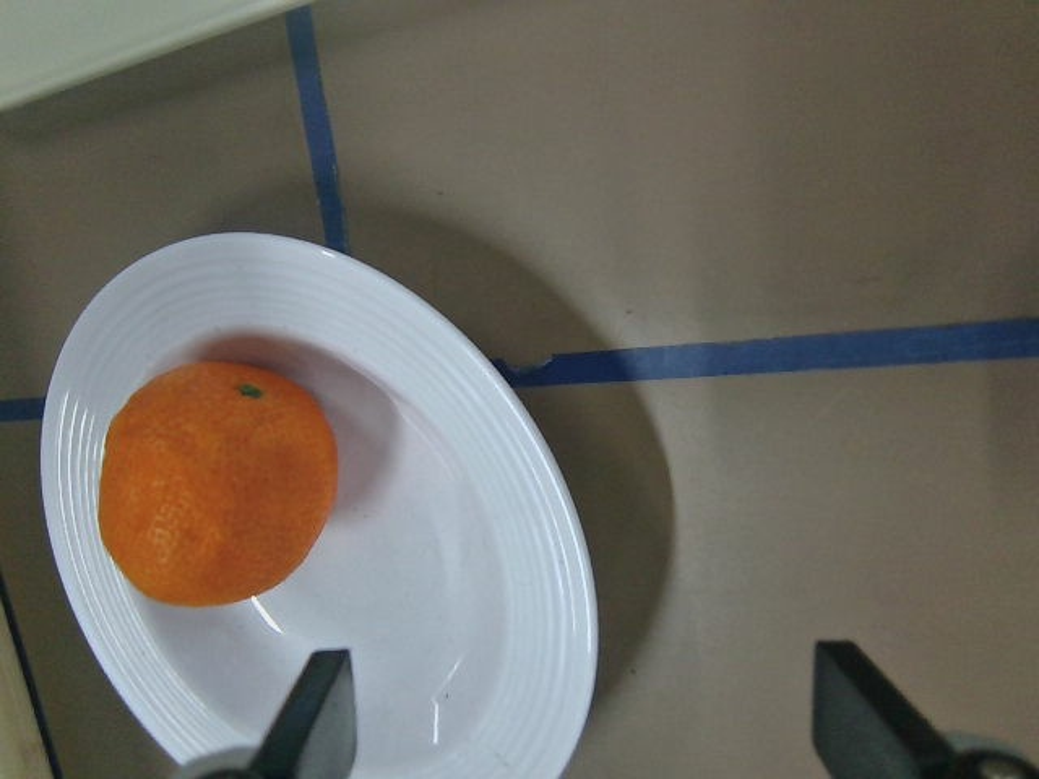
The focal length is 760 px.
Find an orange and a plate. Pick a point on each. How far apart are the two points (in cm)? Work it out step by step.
Orange: at (221, 461), depth ≈ 21.1 cm
Plate: at (448, 572), depth ≈ 25.5 cm
Difference across the image ≈ 7.2 cm
Depth difference = 25.5 − 21.1 = 4.4 cm
Total distance = √(difference across the image² + depth difference²) = √(7.2² + 4.4²) = 8.4 cm
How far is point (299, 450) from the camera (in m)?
0.227
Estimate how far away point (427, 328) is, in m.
0.206
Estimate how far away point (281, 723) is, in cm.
11.7
